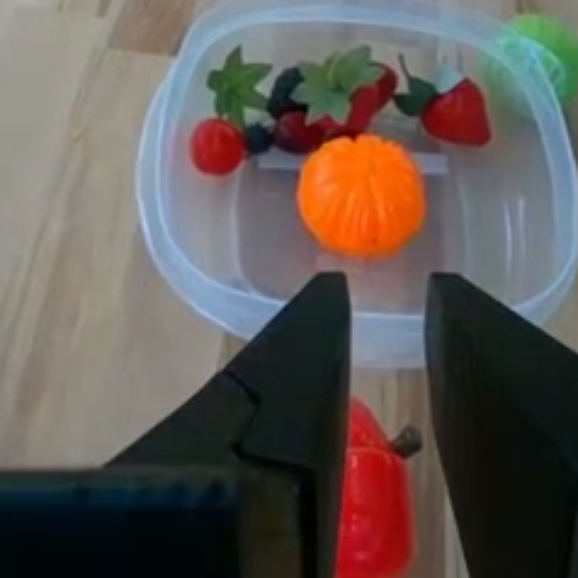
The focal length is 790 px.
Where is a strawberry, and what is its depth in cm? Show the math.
Pixel: (450, 110)
Edge pixels: (394, 97), (487, 116)
Apparent size = √((487 − 394)² + (116 − 97)²) = 95 px
True size ≈ 4.4 cm
Depth = focal length × true size ÷ apparent size = 790 × 4.4 ÷ 95 = 36.6 cm
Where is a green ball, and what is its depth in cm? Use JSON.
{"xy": [535, 44], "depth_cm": 37.4}
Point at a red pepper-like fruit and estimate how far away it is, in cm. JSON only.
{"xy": [375, 501], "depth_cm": 24.2}
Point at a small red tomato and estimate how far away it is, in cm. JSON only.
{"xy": [217, 146], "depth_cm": 34.3}
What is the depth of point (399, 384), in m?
0.305
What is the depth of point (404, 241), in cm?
31.6
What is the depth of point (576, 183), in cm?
34.4
